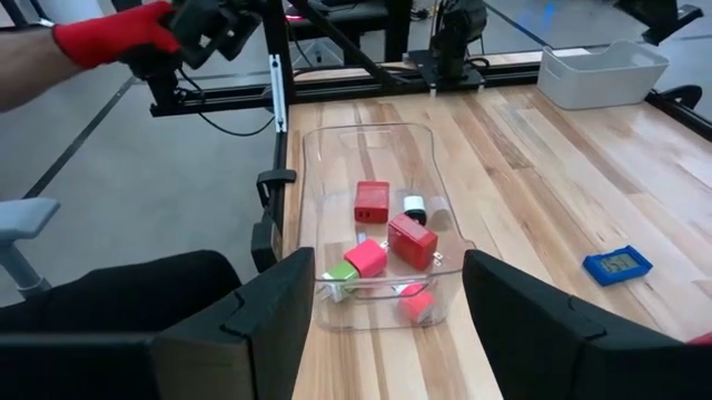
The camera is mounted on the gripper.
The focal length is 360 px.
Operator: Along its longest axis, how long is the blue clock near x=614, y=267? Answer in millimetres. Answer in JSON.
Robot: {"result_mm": 67}
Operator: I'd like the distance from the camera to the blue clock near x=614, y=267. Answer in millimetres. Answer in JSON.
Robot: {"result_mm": 413}
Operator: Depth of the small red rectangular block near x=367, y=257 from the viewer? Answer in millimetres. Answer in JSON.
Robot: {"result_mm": 410}
